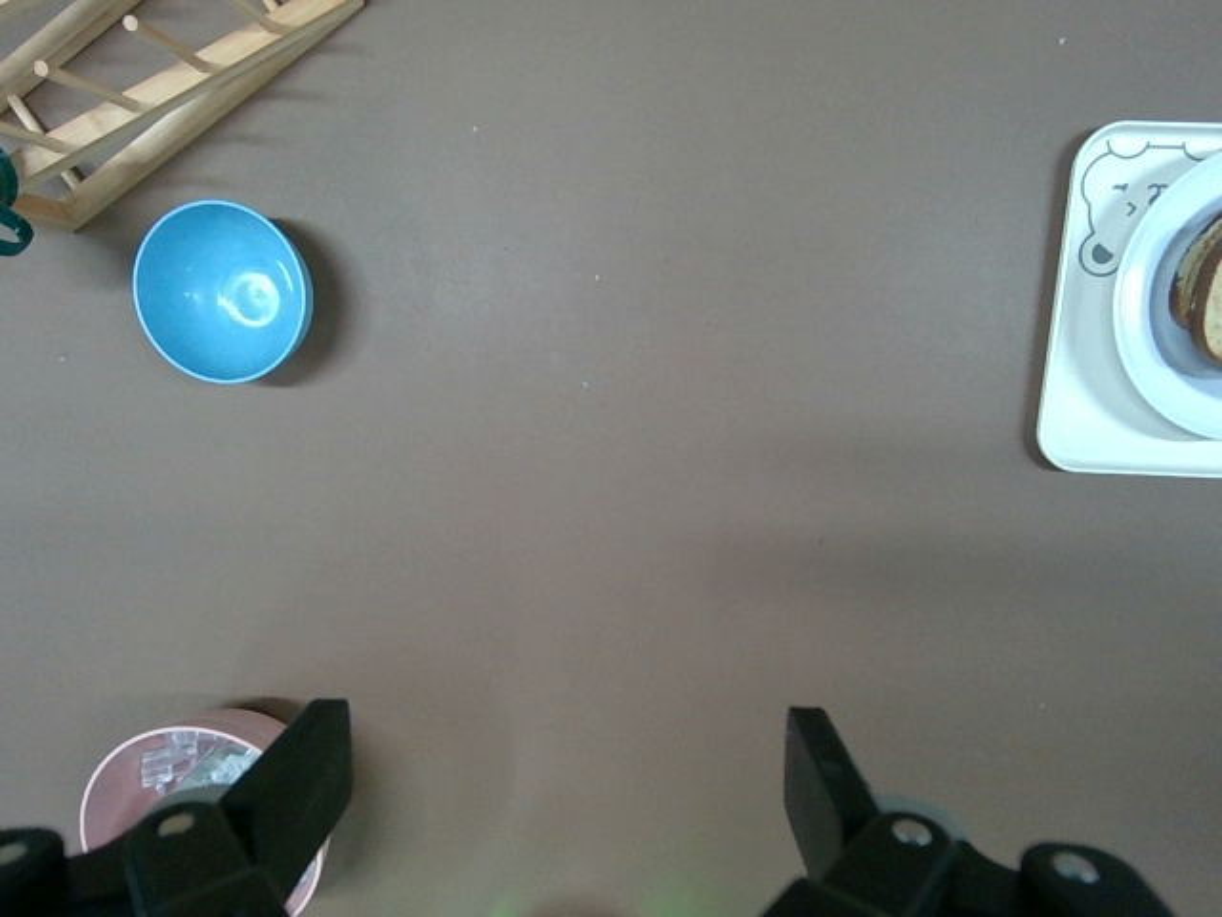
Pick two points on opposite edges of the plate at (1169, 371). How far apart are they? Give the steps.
Physical span ≈ 17.6 cm
Opposite edges: (1167, 190), (1167, 419)
Span in the image = 419 − 190 = 229 px
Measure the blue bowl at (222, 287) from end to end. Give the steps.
Physical span ≈ 13.3 cm
Opposite edges: (160, 351), (280, 231)
Span in the image = √((280 − 160)² + (351 − 231)²) = 170 px
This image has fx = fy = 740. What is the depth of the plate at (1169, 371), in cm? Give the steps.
Depth = focal length × physical span / span in the image = 740 × 17.6 / 229 = 56.9 cm
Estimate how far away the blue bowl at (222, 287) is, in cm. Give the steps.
Depth = focal length × physical span / span in the image = 740 × 13.3 / 170 = 57.9 cm
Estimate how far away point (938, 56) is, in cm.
55.9
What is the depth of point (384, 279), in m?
0.603
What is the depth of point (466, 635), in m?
0.649
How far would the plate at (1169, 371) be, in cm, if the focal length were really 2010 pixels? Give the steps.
Depth = focal length × physical span / span in the image = 2010 × 17.6 / 229 = 154.5 cm
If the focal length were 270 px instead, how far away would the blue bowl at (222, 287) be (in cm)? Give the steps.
Depth = focal length × physical span / span in the image = 270 × 13.3 / 170 = 21.1 cm
